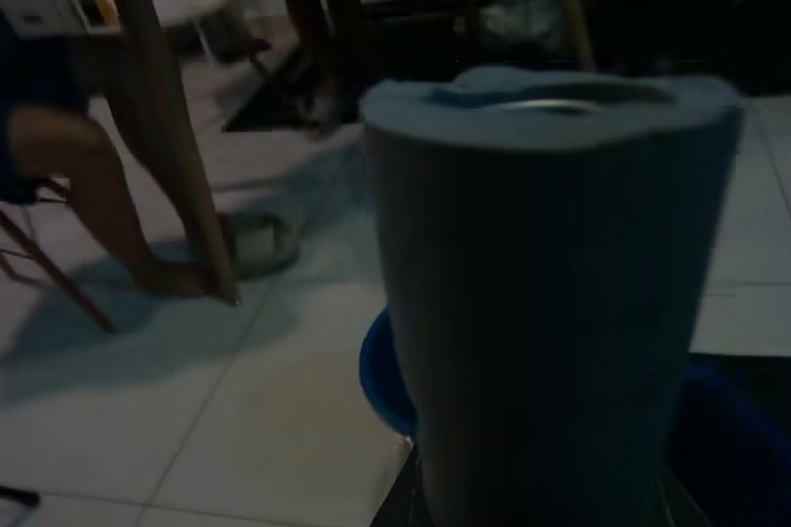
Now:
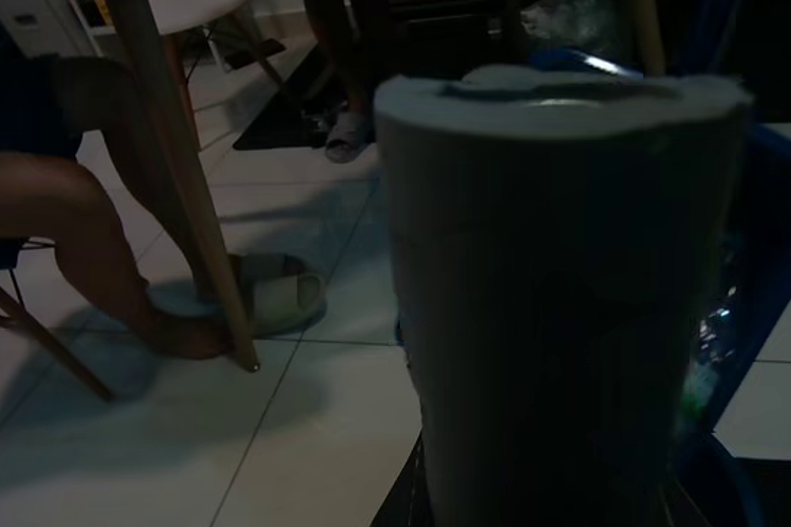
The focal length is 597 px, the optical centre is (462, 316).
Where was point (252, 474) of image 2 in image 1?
[232, 381]
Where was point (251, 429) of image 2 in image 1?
[232, 348]
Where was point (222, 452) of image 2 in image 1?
[207, 366]
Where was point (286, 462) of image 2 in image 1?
[260, 371]
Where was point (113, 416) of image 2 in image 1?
[114, 343]
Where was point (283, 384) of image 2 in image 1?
[260, 314]
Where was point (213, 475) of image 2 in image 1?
[199, 383]
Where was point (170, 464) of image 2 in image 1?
[163, 376]
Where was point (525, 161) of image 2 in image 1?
on the gripper
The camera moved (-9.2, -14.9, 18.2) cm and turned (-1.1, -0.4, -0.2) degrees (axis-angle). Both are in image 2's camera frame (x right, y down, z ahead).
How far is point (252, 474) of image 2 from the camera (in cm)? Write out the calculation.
In image 1: (232, 381)
Lens distortion: small
Without the rotation = (232, 381) rotated by (1.1, 0.4, 0.2) degrees = (237, 368)
Disparity in y = 368 - 474 = -106 px
Pixels from centre = 368 - 316 = 52 px
Depth = (focal length * move down - pixels from centre * move ahead) / disparity = (597 * (-14.9) - 52 * 18.2) / (-106) = (-8895.3 - 946.4) / (-106) = -9841.7 / (-106) = 92.8 cm
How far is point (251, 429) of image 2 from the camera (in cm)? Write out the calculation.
In image 1: (232, 348)
Lens distortion: small
Without the rotation = (232, 348) rotated by (1.1, 0.4, 0.2) degrees = (237, 336)
Disparity in y = 336 - 429 = -93 px
Pixels from centre = 336 - 316 = 20 px
Depth = (focal length * move down - pixels from centre * move ahead) / disparity = (597 * (-14.9) - 20 * 18.2) / (-93) = (-8895.3 - 364) / (-93) = -9259.3 / (-93) = 99.6 cm
